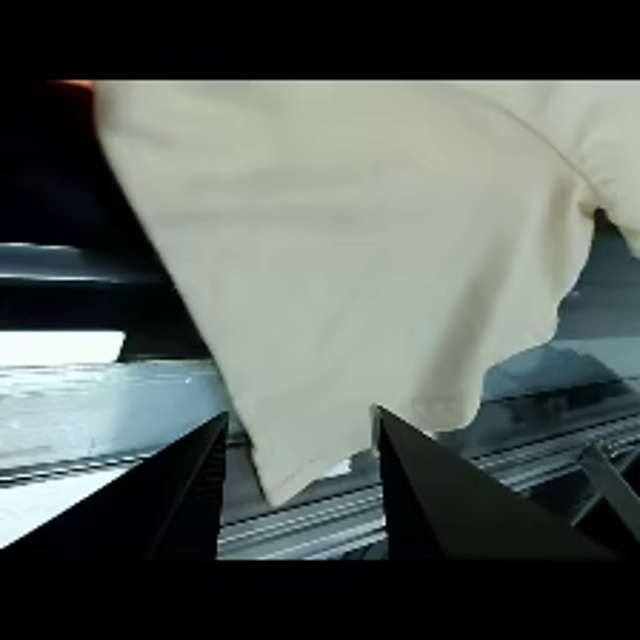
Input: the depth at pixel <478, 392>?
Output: About 12.5 inches.
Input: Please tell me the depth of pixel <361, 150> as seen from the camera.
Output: About 7.5 inches.
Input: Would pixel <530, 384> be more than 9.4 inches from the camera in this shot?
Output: Yes.
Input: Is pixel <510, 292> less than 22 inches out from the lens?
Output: Yes.
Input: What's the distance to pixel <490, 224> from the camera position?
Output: About 9.9 inches.
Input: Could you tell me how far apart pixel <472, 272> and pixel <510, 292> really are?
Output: About 1.1 inches.
